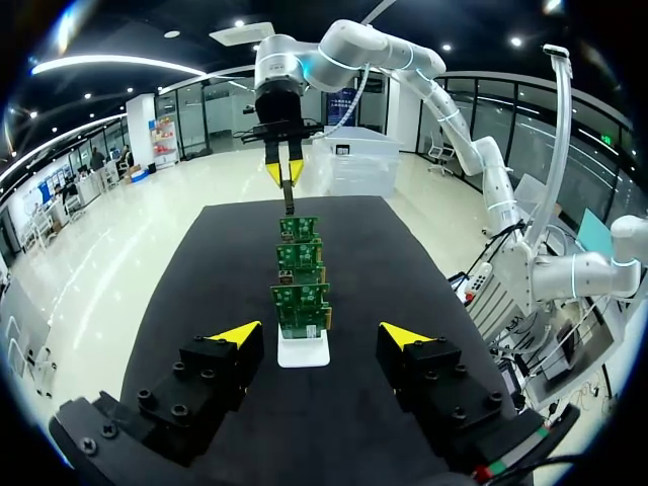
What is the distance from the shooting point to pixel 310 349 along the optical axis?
1.010ft

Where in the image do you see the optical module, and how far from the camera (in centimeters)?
(289,195), 31.5 centimeters

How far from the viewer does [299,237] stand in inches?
14.17

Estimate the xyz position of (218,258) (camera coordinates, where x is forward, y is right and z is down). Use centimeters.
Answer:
(48.8, -27.2, 3.1)

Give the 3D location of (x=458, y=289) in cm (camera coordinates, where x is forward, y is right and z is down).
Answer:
(73.4, 53.5, 17.3)

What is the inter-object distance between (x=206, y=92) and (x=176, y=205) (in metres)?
3.715

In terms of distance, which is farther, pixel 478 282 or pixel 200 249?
pixel 478 282

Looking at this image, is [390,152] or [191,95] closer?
[390,152]

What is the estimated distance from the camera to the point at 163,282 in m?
0.402

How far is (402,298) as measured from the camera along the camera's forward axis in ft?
1.336

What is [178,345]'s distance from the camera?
285 millimetres

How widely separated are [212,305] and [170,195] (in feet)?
11.977

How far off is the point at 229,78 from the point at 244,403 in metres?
6.231

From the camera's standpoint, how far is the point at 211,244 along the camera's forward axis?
0.534 m

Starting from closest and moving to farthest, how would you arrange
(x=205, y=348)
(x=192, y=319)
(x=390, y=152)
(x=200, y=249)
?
1. (x=205, y=348)
2. (x=192, y=319)
3. (x=200, y=249)
4. (x=390, y=152)

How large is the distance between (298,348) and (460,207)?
134.01 inches

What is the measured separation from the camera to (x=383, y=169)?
2455 millimetres

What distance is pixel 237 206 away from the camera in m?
0.734
